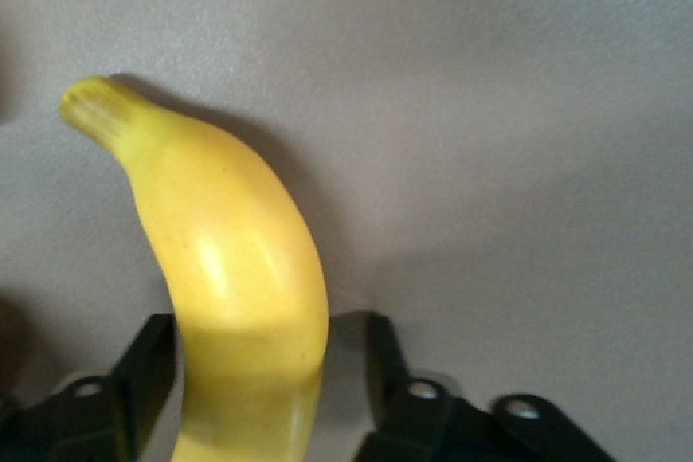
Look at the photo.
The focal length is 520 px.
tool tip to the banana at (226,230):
6 cm
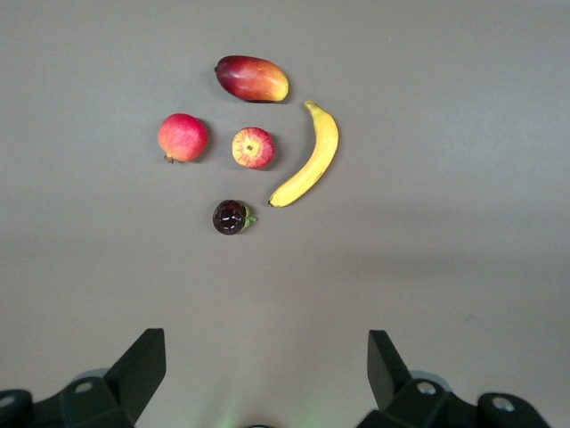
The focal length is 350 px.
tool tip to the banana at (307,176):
44 cm
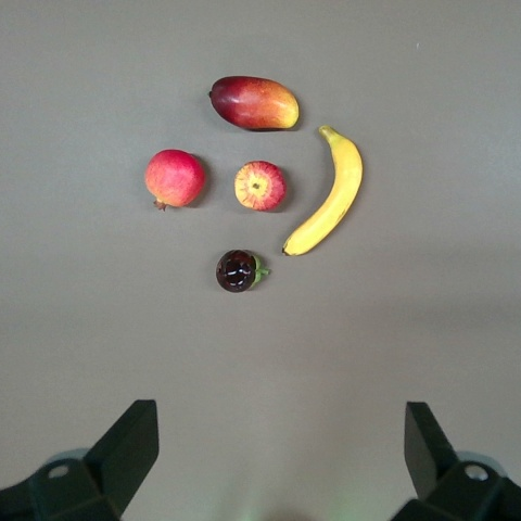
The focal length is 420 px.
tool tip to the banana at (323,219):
44 cm
